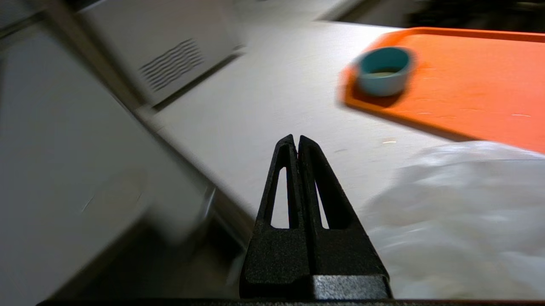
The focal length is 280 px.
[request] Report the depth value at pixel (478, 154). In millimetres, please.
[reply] 401 mm
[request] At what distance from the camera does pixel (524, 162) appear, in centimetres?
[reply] 36.3 cm
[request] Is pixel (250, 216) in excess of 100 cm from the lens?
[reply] nope
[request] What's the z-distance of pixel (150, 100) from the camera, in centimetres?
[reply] 72.4 cm
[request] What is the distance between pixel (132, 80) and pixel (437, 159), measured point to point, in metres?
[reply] 0.677 m
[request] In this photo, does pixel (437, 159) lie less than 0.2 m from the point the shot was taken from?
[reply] nope
